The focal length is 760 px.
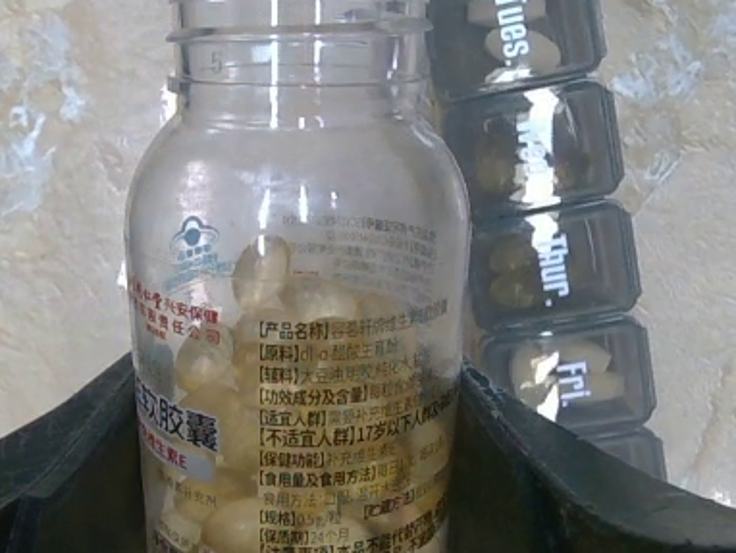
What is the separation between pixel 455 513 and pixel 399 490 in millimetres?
20

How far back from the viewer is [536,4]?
0.175 metres

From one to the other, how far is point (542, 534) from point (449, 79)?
121 mm

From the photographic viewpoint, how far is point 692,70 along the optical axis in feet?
0.651

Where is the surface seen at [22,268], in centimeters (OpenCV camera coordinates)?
(-9.9, -0.2, 20.9)

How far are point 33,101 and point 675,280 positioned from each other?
180 millimetres

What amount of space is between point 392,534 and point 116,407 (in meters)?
0.043

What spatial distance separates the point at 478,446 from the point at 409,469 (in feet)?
0.034

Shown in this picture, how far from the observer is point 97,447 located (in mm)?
92

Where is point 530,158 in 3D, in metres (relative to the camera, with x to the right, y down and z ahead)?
(0.038, -0.027, 0.180)

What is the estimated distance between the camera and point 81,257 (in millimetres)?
208

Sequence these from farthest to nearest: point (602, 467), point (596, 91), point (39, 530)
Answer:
point (596, 91) > point (602, 467) > point (39, 530)

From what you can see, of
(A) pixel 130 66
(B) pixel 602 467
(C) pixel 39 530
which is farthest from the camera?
(A) pixel 130 66

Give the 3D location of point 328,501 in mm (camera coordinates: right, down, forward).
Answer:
(-5, 30, 101)

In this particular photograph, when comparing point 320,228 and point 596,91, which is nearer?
point 320,228

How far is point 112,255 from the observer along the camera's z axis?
20.8 centimetres

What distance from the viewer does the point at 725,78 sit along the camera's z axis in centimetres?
19.9

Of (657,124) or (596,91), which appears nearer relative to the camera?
(596,91)

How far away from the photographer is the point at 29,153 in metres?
0.203

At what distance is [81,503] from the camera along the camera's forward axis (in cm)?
8.4

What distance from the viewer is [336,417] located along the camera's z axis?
0.323 ft

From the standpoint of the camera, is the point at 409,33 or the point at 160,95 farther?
the point at 160,95
